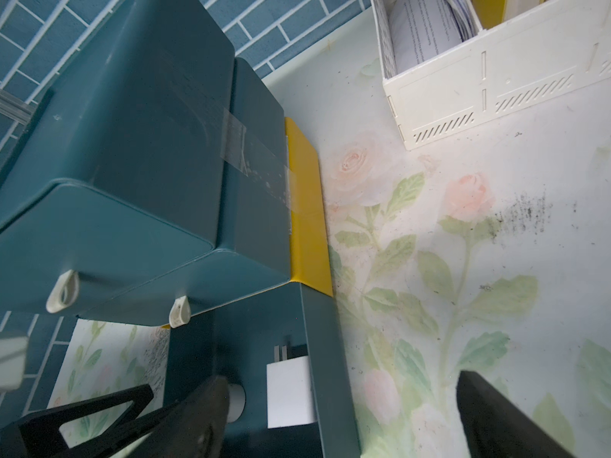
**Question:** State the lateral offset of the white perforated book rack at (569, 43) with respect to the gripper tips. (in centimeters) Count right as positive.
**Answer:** 19.0

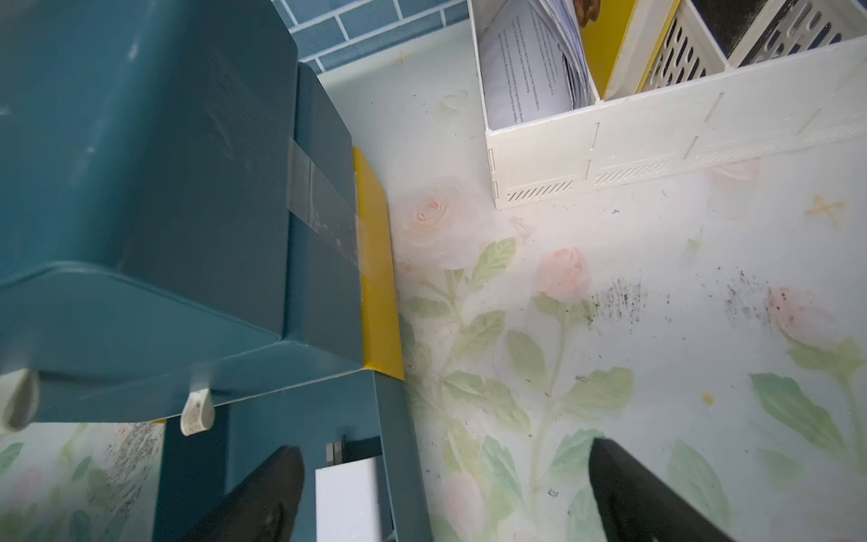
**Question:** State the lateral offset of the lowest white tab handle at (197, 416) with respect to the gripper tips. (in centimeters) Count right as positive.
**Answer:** -14.1

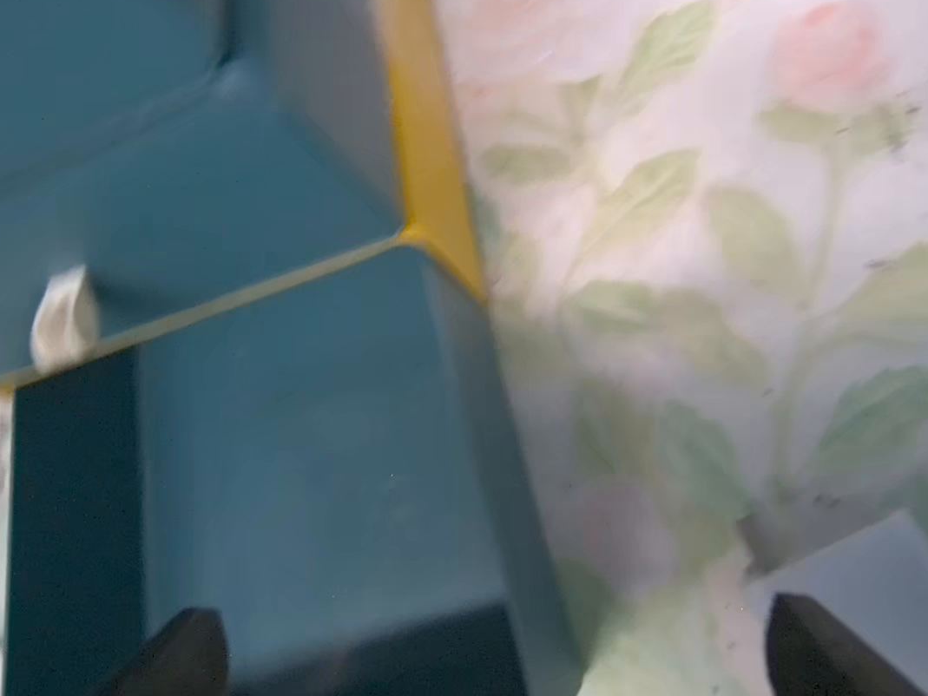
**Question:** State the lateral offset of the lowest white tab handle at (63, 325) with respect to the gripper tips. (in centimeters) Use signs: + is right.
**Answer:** -11.6

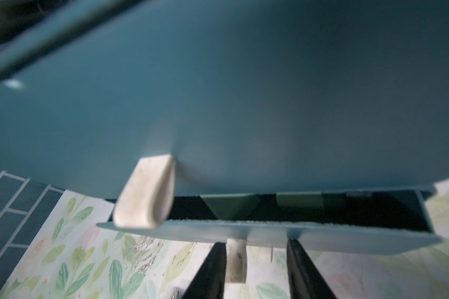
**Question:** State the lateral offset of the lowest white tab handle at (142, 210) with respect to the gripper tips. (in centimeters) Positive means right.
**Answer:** -3.0

